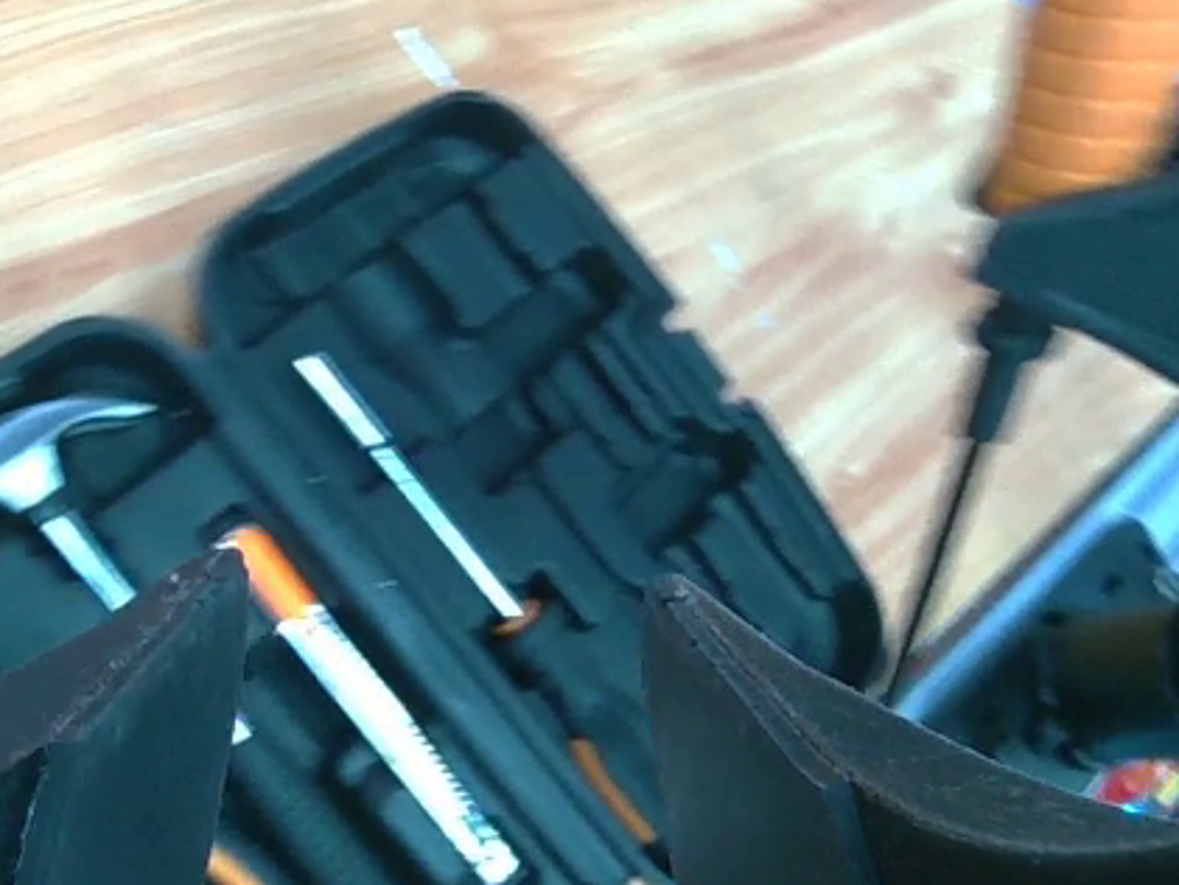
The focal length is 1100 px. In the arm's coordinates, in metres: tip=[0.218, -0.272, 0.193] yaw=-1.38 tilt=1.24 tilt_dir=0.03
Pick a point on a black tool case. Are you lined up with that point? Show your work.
Black tool case: pixel (438, 256)
Going straight down, the gripper lands at: (165, 705)
Offset right in the image ~ 0.066 m
Offset up in the image ~ 0.144 m
Image right, in the arm's axes = (cos(yaw), sin(yaw)) = (cos(-1.38), sin(-1.38)) = (0.190, -0.982)
Image up, in the arm's axes = (-sin(yaw), cos(yaw)) = (0.982, 0.190)
Move = offset right * image right + offset up * image up = 0.066 * (0.190, -0.982) + 0.144 * (0.982, 0.190) = (0.154, -0.037) m
Target = tip + move = (0.218, -0.272) + (0.154, -0.037) = (0.372, -0.309) m
Distance to move = sqrt(0.154**2 + (-0.037)**2) = 0.158 m
Lined up (within 0.02 m)? 0.158 >= 0.02, so no
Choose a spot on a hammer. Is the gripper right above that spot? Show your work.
Hammer: pixel (9, 460)
Going straight down, the gripper lands at: (165, 705)
Offset right in the image ~ -0.052 m
Offset up in the image ~ 0.055 m
Image right, in the arm's axes = (cos(yaw), sin(yaw)) = (cos(-1.38), sin(-1.38)) = (0.190, -0.982)
Image up, in the arm's axes = (-sin(yaw), cos(yaw)) = (0.982, 0.190)
Move = offset right * image right + offset up * image up = -0.052 * (0.190, -0.982) + 0.055 * (0.982, 0.190) = (0.044, 0.062) m
Target = tip + move = (0.218, -0.272) + (0.044, 0.062) = (0.262, -0.210) m
Distance to move = sqrt(0.044**2 + 0.062**2) = 0.076 m
Lined up (within 0.02 m)? 0.076 >= 0.02, so no
